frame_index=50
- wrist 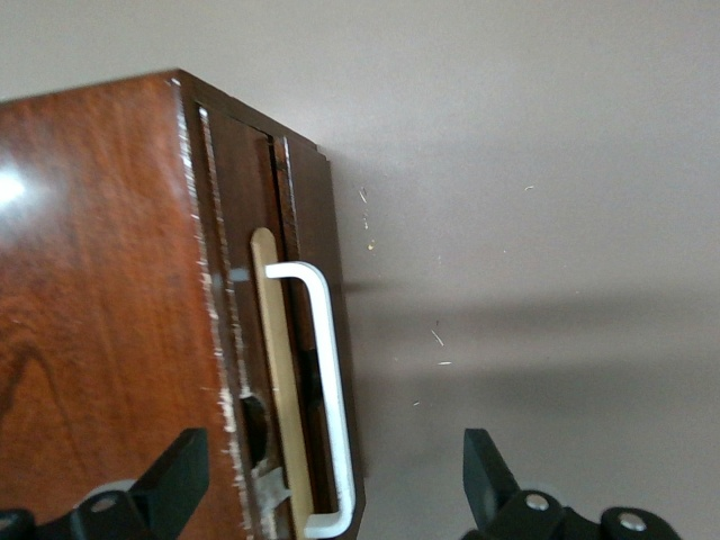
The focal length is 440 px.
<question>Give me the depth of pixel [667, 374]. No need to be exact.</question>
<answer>36 centimetres</answer>
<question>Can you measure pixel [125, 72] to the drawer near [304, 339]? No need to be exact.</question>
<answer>33 centimetres</answer>
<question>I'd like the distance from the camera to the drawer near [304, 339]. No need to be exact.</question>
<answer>26 centimetres</answer>
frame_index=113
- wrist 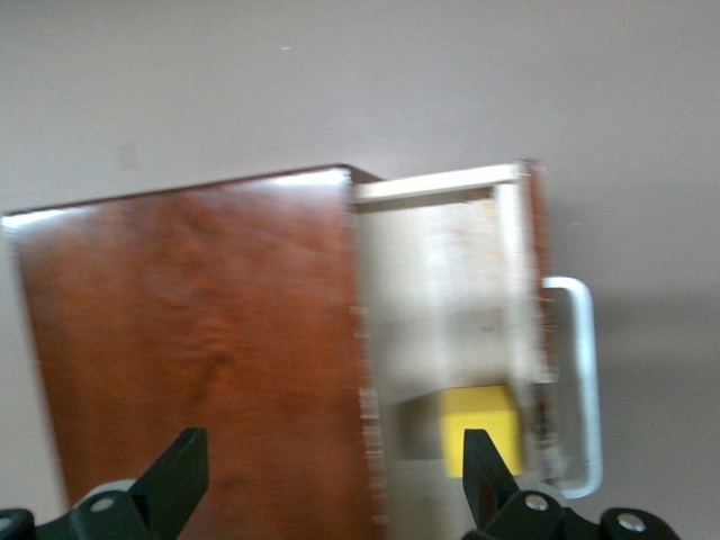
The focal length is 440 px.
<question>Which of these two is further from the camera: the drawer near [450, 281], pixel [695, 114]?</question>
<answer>pixel [695, 114]</answer>
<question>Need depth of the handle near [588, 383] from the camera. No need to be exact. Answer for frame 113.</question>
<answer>44 centimetres</answer>
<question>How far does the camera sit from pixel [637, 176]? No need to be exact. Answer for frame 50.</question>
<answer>34 centimetres</answer>
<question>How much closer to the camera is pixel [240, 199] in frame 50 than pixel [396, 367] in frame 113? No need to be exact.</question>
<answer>12 centimetres</answer>
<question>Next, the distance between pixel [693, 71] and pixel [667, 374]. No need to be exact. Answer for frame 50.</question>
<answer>24 centimetres</answer>
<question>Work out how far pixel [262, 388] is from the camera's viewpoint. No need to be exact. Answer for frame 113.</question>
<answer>29 centimetres</answer>
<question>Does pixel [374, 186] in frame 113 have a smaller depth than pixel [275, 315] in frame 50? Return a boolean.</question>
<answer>false</answer>
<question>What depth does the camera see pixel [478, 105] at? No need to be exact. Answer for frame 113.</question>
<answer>43 centimetres</answer>
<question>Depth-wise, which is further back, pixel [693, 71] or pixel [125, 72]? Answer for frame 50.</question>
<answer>pixel [125, 72]</answer>
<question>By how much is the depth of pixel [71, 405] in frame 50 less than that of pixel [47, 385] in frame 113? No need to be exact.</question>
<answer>12 centimetres</answer>
